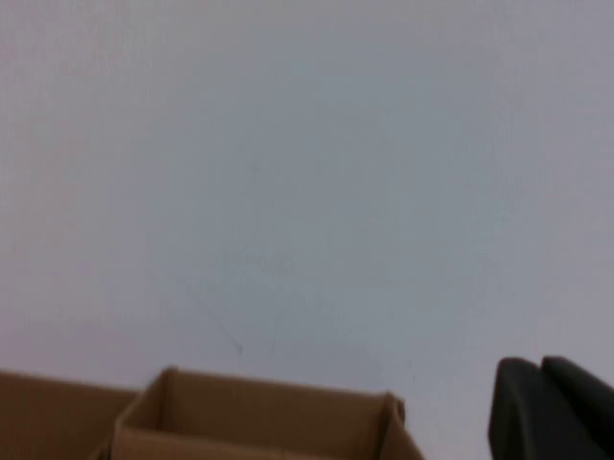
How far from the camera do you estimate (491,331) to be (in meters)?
0.54

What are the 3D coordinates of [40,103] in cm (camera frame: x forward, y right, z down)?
(53.4, -24.0, -11.4)

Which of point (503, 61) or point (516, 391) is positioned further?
point (503, 61)

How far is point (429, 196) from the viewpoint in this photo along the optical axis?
1.713 ft

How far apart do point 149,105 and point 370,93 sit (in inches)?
7.76

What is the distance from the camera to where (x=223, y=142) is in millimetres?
527

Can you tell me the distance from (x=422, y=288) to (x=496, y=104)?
173 mm

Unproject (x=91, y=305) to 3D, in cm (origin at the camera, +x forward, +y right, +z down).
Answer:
(55.5, -20.4, 7.2)

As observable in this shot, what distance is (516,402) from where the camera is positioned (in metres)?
0.10

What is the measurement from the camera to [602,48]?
498 mm

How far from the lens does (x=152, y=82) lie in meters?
0.52

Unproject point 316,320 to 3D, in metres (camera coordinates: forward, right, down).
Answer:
(0.543, 0.009, 0.085)

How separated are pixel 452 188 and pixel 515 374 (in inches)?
16.86

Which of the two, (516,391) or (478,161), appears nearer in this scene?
(516,391)

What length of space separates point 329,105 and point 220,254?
0.17 m

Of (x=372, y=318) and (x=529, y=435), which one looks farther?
(x=372, y=318)

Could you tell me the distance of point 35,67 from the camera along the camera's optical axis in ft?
1.74

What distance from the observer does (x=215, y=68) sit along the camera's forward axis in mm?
519

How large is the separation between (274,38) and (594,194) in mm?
309

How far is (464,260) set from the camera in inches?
20.80

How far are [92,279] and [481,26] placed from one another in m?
0.41
